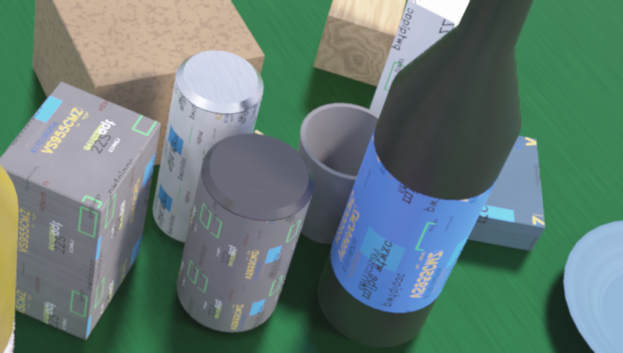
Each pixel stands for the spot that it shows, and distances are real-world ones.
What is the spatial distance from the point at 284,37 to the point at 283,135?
10.8 centimetres

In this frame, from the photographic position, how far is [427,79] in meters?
0.614

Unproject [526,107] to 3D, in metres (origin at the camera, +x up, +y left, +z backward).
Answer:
(0.056, -0.174, -0.940)

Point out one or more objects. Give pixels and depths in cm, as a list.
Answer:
- cube [359, 38]: 88.8 cm
- can [198, 123]: 68.9 cm

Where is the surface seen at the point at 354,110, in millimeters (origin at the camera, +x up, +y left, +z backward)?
(44, -29, -781)

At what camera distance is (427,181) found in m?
0.636

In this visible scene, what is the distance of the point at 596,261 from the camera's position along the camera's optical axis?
0.828 meters

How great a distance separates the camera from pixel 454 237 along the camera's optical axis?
2.221 ft

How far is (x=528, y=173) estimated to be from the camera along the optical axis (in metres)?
0.849

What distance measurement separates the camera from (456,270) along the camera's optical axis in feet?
2.662

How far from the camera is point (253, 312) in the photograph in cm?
72.2

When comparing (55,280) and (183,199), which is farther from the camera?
(183,199)

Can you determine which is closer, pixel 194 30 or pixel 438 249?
pixel 438 249

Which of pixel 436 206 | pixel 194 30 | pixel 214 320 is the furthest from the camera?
pixel 194 30

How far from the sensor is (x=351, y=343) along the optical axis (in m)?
0.752

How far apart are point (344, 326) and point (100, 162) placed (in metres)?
0.204

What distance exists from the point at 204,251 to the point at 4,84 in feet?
0.801

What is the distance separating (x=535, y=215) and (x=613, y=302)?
0.081 meters
